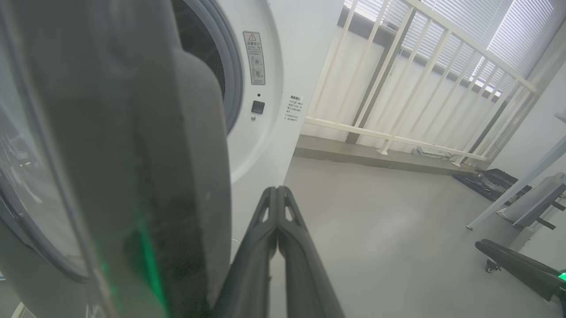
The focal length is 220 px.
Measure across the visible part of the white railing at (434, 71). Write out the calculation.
Real size: about 71.3 cm
Endpoints: (406, 144), (453, 25)
Apparent size = sqrt((453 - 406)^2 + (144 - 25)^2) = 128 px
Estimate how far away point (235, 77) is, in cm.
35.4
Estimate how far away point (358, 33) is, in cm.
100.5
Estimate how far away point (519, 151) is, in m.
1.584
